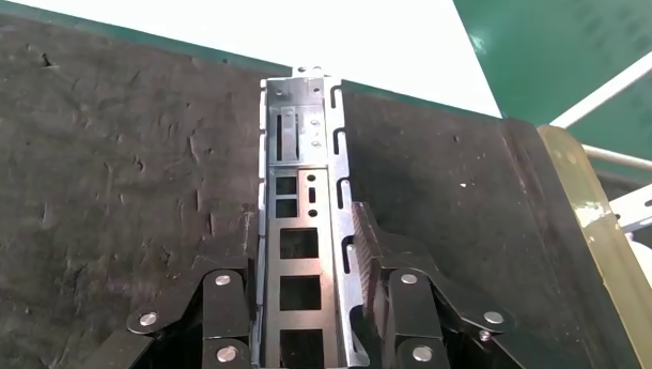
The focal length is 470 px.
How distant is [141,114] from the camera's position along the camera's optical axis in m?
0.180

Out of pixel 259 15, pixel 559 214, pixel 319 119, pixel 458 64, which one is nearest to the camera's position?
pixel 319 119

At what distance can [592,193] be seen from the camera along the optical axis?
30.2cm

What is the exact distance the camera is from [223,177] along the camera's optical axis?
18.5 centimetres

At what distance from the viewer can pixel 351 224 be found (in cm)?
16.4

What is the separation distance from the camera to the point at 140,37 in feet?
0.669

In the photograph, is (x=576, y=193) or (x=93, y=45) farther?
(x=576, y=193)

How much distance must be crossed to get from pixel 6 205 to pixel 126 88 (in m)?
0.068

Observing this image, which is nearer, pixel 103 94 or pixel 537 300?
pixel 103 94

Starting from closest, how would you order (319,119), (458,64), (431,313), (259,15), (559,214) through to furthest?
(431,313) → (319,119) → (559,214) → (259,15) → (458,64)

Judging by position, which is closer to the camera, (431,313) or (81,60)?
(431,313)

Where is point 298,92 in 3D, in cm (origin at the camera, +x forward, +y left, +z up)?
(20.3, 1.2, 3.9)

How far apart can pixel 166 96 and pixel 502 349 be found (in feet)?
0.510

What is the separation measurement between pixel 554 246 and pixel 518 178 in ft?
0.145

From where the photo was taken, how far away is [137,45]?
19.7 cm

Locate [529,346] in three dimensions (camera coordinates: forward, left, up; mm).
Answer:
(100, -42, -34)

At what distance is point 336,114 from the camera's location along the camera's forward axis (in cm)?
19.3

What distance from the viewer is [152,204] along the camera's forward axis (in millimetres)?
163

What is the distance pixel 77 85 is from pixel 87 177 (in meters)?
0.041

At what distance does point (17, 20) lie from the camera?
174 millimetres

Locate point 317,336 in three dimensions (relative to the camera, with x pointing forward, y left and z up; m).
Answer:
(0.151, 0.003, -0.050)

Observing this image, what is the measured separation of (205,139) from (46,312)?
90 millimetres

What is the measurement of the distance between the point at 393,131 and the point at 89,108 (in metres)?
0.149
